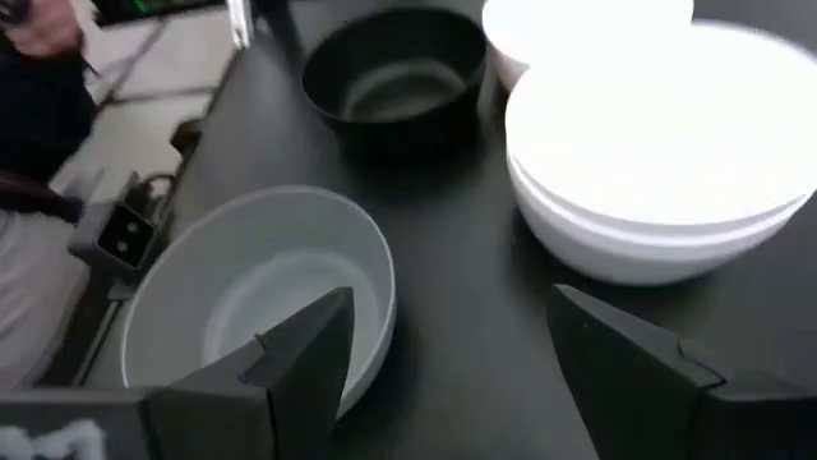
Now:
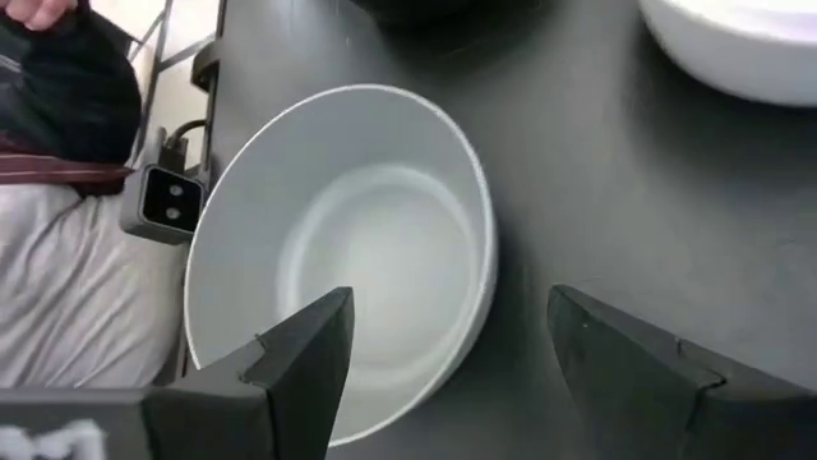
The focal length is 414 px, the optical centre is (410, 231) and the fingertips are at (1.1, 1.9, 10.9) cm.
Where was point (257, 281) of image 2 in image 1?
[189, 325]
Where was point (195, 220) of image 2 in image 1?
[142, 257]
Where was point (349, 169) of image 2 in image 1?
[290, 250]
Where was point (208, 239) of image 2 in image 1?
[160, 279]
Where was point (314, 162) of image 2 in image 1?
[267, 237]
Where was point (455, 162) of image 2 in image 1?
[375, 262]
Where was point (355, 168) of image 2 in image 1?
[295, 250]
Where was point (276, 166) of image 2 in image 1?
[237, 233]
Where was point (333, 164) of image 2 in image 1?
[281, 242]
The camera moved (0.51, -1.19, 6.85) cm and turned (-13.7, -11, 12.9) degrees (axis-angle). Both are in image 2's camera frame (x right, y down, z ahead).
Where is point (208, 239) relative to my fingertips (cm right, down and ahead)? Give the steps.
In image 1: (160, 279)
Lens distortion: small
Without the rotation = (160, 279) rotated by (13.7, 11, -12.9) degrees = (265, 221)
Parallax in x = 265 − 208 = 57 px
Pixels from centre = 265 − 410 = -145 px
Depth = (focal length × move right − pixels from centre × move ahead) ÷ parallax = (414 × 0.51 − (-145) × 6.85) ÷ 57 = (211.14 − (-993.25)) ÷ 57 = 1204.39 ÷ 57 = 21.1 cm
Right of the camera = (x − centre x) × depth ÷ focal length = (208 − 410) × 21.1 ÷ 414 = -10.3 cm
Down from the camera = (y − centre y) × depth ÷ focal length = (239 − 231) × 21.1 ÷ 414 = 0.4 cm
From the fingertips = (right, down, depth) − fingertips = (-10.3, 0.4, 21.1) − (1.1, 1.9, 10.9) = (-11.4, -1.5, 10.2) cm
Is that point where the fingertips would close? no
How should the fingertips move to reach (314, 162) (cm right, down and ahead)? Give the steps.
In image 1: (267, 237)
Lens distortion: small
Without the rotation = (267, 237) rotated by (13.7, 11, -12.9) degrees = (343, 162)
Parallax in x = 343 − 314 = 29 px
Pixels from centre = 343 − 410 = -67 px
Depth = (focal length × move right − pixels from centre × move ahead) ÷ parallax = (414 × 0.51 − (-67) × 6.85) ÷ 29 = (211.14 − (-458.95)) ÷ 29 = 670.09 ÷ 29 = 23.1 cm
Right of the camera = (x − centre x) × depth ÷ focal length = (314 − 410) × 23.1 ÷ 414 = -5.4 cm
Down from the camera = (y − centre y) × depth ÷ focal length = (162 − 231) × 23.1 ÷ 414 = -3.9 cm
From the fingertips = (right, down, depth) − fingertips = (-5.4, -3.9, 23.1) − (1.1, 1.9, 10.9) = (-6.5, -5.8, 12.2) cm
Is that point where the fingertips would close? no
